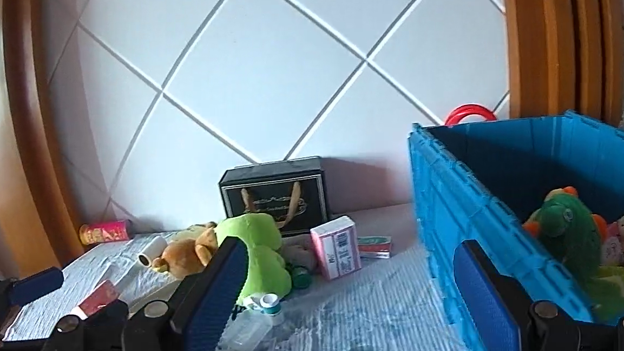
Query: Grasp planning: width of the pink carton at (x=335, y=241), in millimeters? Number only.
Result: 91
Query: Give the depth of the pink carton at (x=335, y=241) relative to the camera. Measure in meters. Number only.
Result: 0.672
